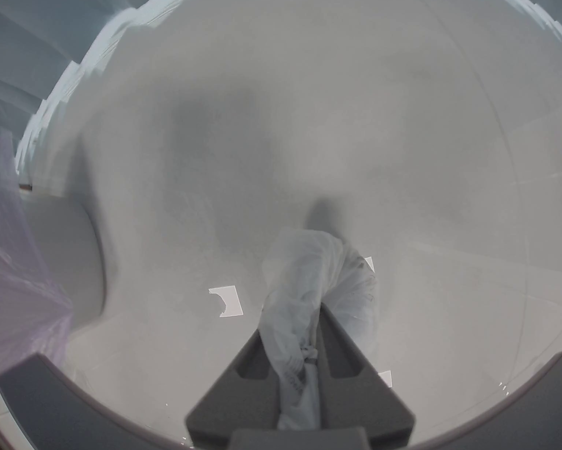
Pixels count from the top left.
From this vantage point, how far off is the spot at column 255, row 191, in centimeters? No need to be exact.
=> 15
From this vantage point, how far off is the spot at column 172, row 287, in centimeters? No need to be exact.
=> 17
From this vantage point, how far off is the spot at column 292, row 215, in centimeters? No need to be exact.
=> 14
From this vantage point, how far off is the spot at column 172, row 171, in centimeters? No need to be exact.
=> 17
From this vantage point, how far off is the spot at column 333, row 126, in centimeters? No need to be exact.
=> 13
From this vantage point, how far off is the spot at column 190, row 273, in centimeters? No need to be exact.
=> 16
